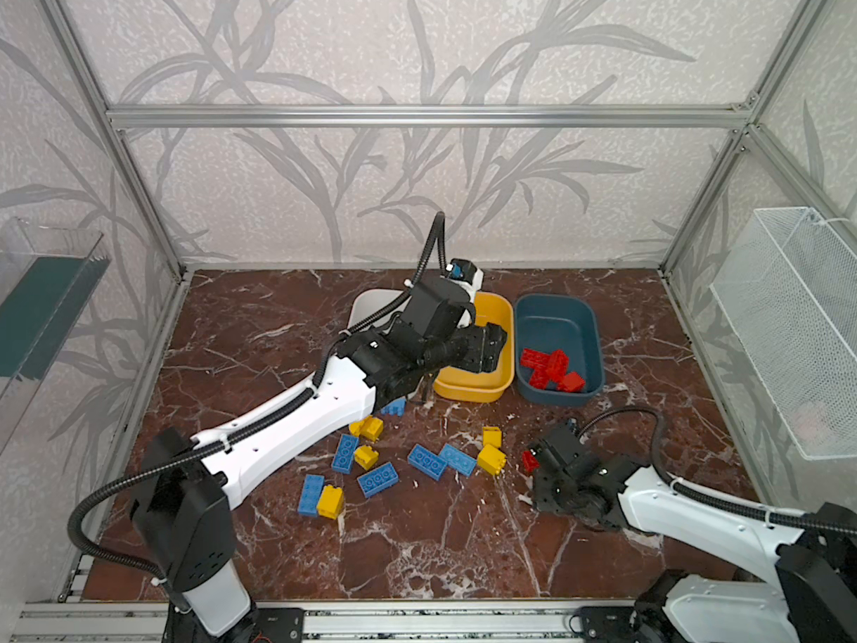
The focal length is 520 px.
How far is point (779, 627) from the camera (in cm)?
48.9
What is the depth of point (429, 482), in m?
0.903
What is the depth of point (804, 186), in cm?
83.8
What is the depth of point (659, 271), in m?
1.250
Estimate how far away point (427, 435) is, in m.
0.960
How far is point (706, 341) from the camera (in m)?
1.146
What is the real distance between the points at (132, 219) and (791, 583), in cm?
118.5
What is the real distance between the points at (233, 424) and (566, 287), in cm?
91.1
